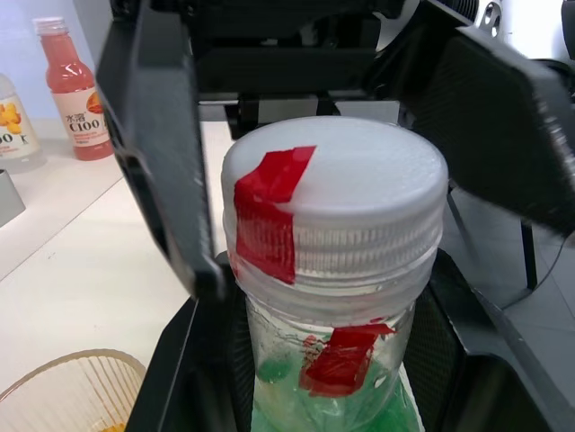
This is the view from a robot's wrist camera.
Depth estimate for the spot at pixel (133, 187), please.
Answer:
From the lens, the spot at pixel (133, 187) is about 2.4 inches away.
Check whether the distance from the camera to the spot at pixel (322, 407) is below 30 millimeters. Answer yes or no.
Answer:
no
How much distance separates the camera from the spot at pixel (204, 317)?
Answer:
The spot at pixel (204, 317) sits 2.5 inches from the camera.
